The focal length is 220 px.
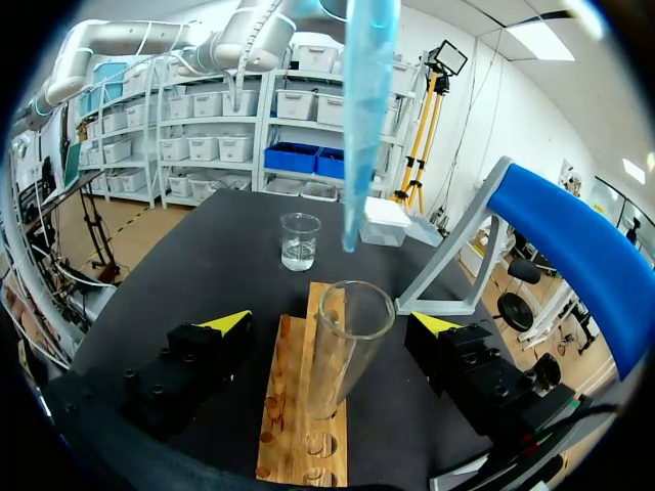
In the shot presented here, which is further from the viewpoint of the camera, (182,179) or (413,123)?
(182,179)

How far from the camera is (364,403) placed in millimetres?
191

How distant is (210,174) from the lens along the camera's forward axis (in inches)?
76.30

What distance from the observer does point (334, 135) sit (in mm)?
2027

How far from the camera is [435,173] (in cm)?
220.1

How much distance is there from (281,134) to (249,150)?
18.05 inches

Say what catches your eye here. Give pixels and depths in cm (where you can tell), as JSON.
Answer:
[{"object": "white tip box", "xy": [388, 224], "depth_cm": 45.8}, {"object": "clear test tube", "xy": [343, 353]}]

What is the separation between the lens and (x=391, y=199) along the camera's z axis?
65.88 inches

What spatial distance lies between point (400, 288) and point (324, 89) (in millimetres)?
1989

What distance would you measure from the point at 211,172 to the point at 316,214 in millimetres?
1954

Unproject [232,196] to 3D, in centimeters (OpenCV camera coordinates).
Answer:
(-29.3, -12.5, 58.4)

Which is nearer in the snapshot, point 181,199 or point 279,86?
point 279,86

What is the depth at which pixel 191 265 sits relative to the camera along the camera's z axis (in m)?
0.324

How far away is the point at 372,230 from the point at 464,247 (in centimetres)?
196.5

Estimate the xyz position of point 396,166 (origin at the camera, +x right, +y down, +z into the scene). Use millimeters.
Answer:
(664, -748, 2064)

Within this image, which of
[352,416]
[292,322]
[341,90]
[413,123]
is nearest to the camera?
[352,416]

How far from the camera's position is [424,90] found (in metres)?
1.400

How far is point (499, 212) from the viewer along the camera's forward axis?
19.2cm
